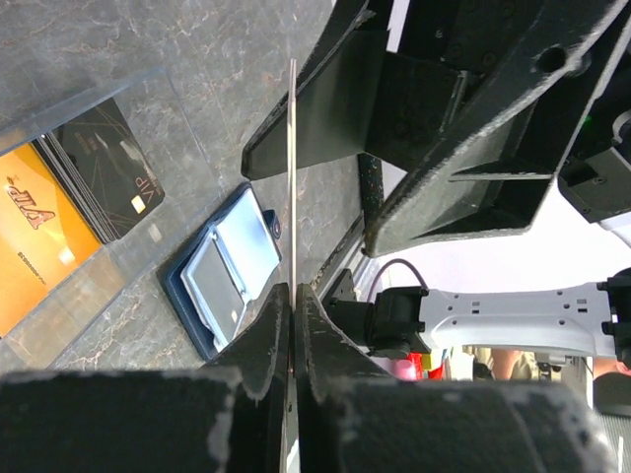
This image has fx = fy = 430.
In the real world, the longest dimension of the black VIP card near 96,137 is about 3.0 in.
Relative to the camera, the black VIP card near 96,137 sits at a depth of 10.8 in.
